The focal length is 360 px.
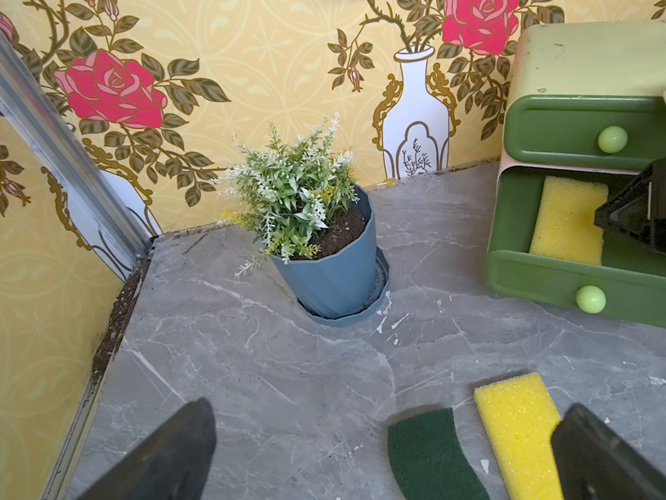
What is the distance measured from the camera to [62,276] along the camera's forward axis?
547 millimetres

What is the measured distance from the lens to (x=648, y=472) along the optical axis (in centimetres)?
6.5

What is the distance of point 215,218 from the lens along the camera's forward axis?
69.5 centimetres

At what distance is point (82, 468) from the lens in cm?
43.5

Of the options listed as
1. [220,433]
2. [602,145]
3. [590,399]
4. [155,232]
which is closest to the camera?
[602,145]

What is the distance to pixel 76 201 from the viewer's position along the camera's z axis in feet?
1.937

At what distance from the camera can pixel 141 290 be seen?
0.597m

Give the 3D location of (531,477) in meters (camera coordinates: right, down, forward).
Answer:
(0.173, 0.183, 0.304)

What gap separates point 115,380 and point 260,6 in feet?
1.609

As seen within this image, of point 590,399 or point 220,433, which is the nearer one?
point 590,399

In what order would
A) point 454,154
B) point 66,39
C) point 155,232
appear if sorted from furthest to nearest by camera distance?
point 155,232 → point 454,154 → point 66,39

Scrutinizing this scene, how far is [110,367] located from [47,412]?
7.1 centimetres

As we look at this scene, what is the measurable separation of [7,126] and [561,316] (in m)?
0.725

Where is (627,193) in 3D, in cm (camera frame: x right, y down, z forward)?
(24.0, -4.3, 25.9)

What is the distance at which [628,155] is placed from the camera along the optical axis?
28.0 centimetres

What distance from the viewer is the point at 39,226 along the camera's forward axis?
524 millimetres

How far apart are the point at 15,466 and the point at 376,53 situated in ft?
2.113

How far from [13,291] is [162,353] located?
17.6 centimetres

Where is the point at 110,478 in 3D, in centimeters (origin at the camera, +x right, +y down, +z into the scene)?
(-4.0, 3.9, 7.6)

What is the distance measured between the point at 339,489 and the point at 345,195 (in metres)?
0.269

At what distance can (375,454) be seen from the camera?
0.367m

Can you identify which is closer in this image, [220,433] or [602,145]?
[602,145]

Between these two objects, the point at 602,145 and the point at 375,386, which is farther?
the point at 375,386
